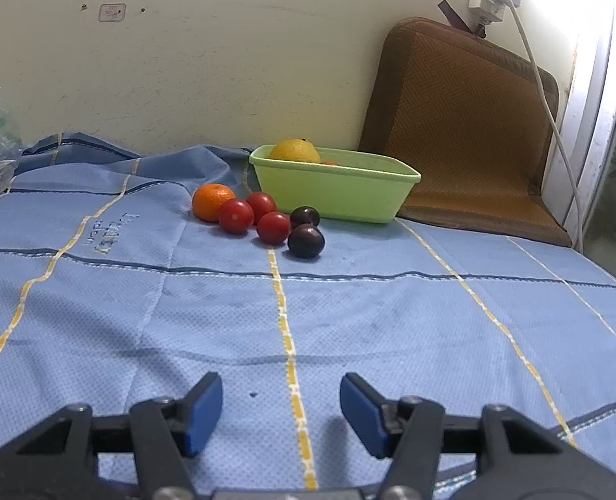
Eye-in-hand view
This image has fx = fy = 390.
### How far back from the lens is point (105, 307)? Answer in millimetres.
The camera is 192 millimetres from point (105, 307).

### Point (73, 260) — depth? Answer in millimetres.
I'd say 232 millimetres.

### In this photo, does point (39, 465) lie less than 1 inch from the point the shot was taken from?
no

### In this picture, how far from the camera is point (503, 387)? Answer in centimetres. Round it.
It's about 19 centimetres away.

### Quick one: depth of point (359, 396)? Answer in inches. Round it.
Roughly 5 inches from the viewpoint.

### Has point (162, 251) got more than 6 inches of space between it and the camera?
yes

